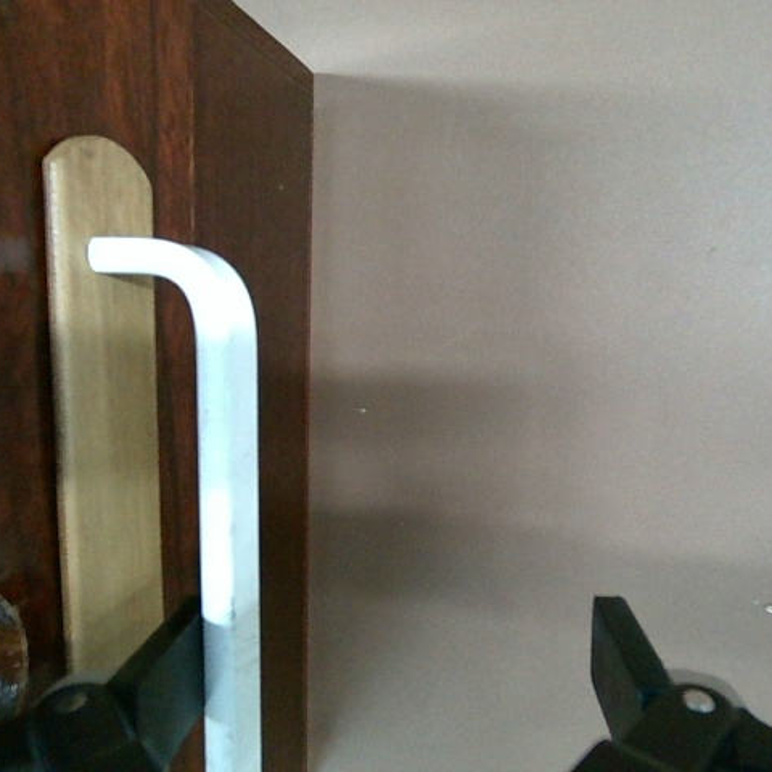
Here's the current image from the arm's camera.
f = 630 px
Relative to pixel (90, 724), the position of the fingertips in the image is higher.
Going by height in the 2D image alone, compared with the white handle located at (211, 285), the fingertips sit lower.
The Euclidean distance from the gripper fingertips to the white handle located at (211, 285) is 99 mm.
